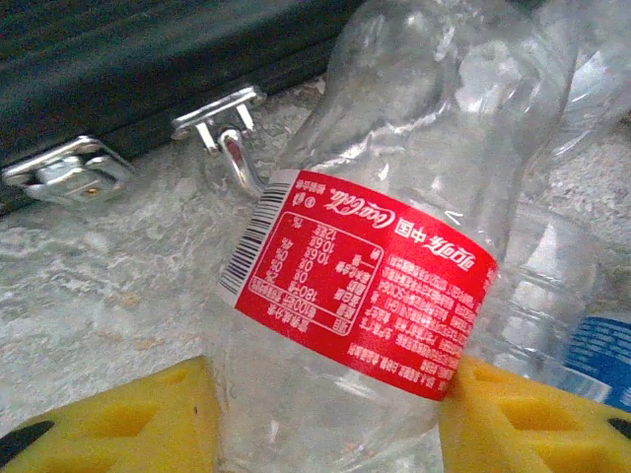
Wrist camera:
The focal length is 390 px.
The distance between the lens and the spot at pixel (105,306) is fifteen centimetres.
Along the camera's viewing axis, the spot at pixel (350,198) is seven centimetres out.
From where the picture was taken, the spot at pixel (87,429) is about six centimetres away.
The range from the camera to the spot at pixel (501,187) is eight centimetres.
